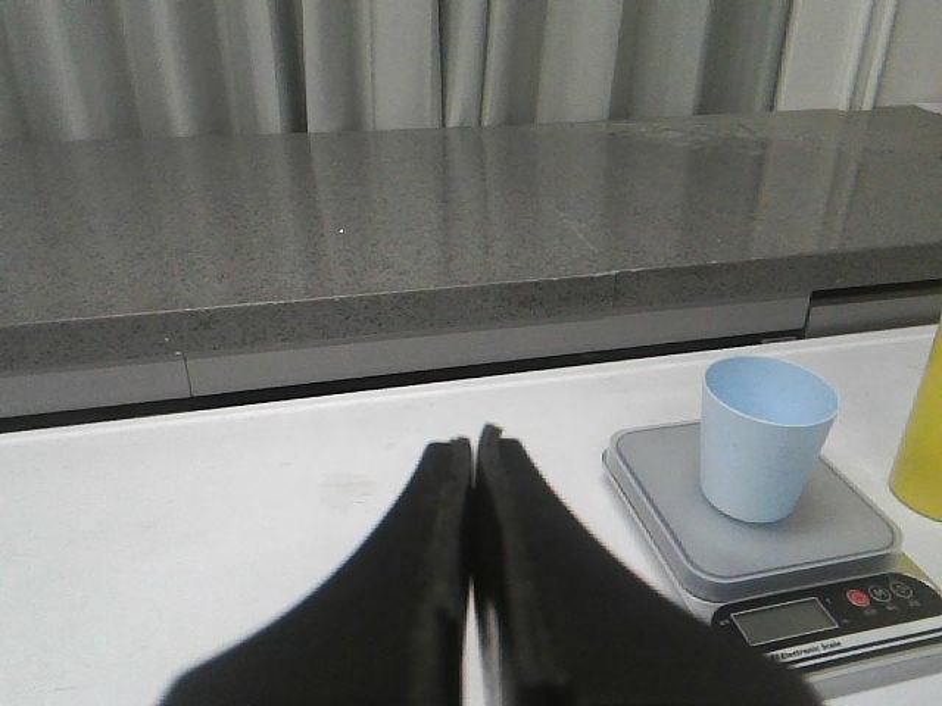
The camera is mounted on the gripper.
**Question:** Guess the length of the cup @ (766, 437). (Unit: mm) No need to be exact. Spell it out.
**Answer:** One hundred one millimetres.

